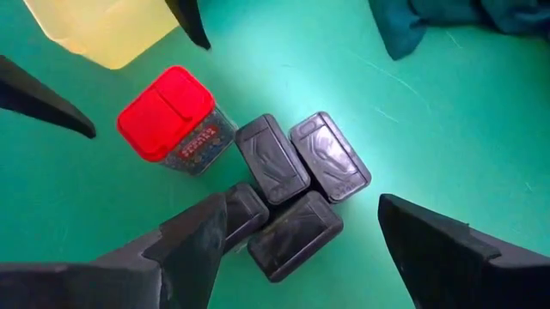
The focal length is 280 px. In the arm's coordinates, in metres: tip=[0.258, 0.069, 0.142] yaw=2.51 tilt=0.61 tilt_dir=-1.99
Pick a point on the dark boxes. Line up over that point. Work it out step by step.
Dark boxes: at (292, 189)
Going straight down, the gripper lands at: (309, 210)
Error right in the image ≈ -0.010 m
Error up in the image ≈ 0.014 m
Image right, in the arm's axes = (cos(yaw), sin(yaw)) = (cos(2.51), sin(2.51)) = (-0.807, 0.590)
Image up, in the arm's axes = (-sin(yaw), cos(yaw)) = (-0.590, -0.807)
Move = error right × image right + error up × image up = -0.010 × (-0.807, 0.590) + 0.014 × (-0.590, -0.807) = (0.000, -0.017) m
Goal = tip + move = (0.258, 0.069) + (0.000, -0.017) = (0.258, 0.052) m
Distance to move = √(0.000² + (-0.017)²) = 0.017 m
Already lined up (within 0.02 m)? 0.017 < 0.02, so yes
